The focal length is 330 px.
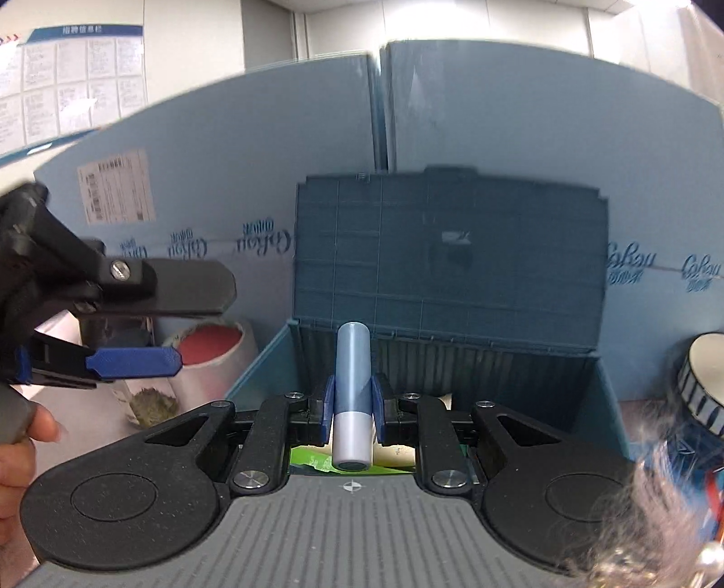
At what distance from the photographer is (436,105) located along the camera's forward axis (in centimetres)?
17.1

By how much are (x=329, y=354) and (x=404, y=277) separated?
0.076 metres

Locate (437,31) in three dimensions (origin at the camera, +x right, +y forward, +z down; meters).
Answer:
(0.946, 2.695, -2.894)

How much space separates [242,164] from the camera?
24.3cm

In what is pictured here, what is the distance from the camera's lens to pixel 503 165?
0.176m

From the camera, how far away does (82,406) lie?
275 mm

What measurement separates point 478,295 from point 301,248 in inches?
4.63

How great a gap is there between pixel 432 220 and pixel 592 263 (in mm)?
102

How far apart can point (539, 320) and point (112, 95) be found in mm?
2378

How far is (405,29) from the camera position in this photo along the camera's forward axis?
279.8cm

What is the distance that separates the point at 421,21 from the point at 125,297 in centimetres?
410.1

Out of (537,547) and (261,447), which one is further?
(261,447)

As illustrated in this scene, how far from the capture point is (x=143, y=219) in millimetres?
289

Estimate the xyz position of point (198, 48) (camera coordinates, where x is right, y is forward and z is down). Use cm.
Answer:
(-119.6, 191.9, -199.4)

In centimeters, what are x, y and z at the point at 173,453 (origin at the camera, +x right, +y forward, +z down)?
(-3.8, 6.0, 3.3)

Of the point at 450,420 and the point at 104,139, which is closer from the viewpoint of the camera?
the point at 450,420

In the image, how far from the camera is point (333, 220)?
0.697ft

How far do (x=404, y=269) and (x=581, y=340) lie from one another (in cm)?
12.0

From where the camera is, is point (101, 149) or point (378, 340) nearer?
point (378, 340)

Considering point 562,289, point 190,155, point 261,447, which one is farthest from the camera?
point 190,155

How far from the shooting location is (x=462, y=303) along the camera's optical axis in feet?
0.631

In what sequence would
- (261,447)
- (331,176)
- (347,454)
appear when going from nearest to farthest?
(261,447)
(347,454)
(331,176)

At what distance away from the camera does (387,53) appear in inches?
6.45
